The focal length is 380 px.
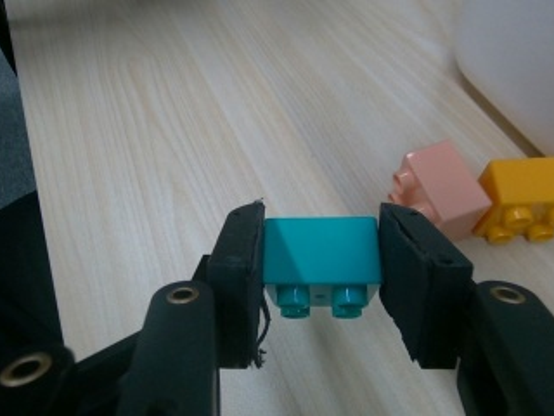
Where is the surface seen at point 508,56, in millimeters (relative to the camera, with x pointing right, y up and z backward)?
(96, 63, -152)

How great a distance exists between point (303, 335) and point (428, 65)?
15.9 centimetres

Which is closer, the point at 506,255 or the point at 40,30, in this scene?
the point at 506,255

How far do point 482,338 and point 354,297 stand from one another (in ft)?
0.114

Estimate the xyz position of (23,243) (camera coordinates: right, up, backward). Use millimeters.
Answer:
(-181, -25, -273)

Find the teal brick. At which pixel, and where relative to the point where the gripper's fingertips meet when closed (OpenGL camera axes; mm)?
(321,250), offset (-1, -4, 16)

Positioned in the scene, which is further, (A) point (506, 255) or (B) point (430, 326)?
(A) point (506, 255)

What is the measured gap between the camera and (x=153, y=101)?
0.718 feet

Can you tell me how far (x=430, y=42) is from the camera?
0.212 m

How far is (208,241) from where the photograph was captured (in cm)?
17.4

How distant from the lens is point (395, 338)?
0.144 meters

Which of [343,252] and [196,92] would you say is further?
[196,92]

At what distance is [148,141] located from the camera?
20.6 cm

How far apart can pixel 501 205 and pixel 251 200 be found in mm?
104

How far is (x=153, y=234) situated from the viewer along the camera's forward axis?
7.05 inches

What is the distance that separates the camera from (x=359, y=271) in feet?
0.307

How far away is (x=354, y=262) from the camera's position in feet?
0.310

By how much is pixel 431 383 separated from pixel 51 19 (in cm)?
32.1
